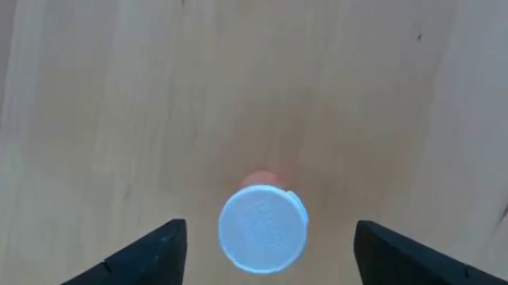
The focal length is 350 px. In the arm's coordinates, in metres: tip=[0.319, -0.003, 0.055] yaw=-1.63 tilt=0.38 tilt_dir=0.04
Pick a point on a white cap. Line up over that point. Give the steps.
White cap: pixel (262, 231)
Going straight down, the gripper lands at: (268, 241)
Gap right in the picture ≈ -0.002 m
Gap up in the picture ≈ 0.004 m
Picture right, in the arm's axes = (cos(yaw), sin(yaw)) = (cos(-1.63), sin(-1.63)) = (-0.059, -0.998)
Picture up, in the arm's axes = (-sin(yaw), cos(yaw)) = (0.998, -0.059)
Move = gap right × picture right + gap up × picture up = -0.002 × (-0.059, -0.998) + 0.004 × (0.998, -0.059) = (0.004, 0.002) m
Goal = tip + move = (0.319, -0.003) + (0.004, 0.002) = (0.323, -0.001) m
Length of the move = √(0.004² + 0.002²) = 0.004 m
Already lined up (within 0.02 m)? 0.004 < 0.02, so yes
